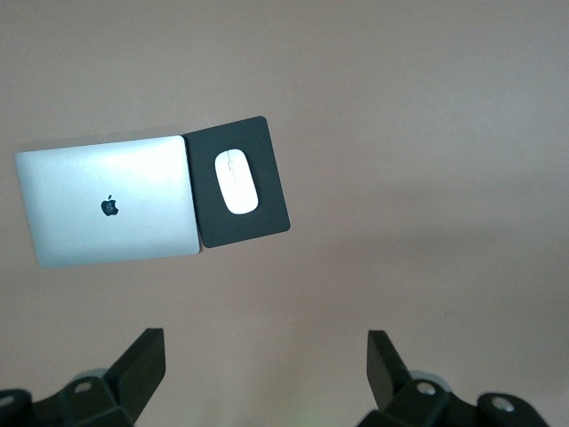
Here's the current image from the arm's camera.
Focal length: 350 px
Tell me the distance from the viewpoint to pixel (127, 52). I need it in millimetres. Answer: 582 mm
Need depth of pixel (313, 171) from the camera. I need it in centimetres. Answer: 61.2 cm
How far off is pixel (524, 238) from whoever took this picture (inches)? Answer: 24.9 in
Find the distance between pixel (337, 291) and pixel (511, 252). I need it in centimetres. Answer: 33.2 cm
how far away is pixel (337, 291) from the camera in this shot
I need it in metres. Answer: 0.647 m
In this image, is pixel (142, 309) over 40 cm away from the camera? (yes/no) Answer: yes
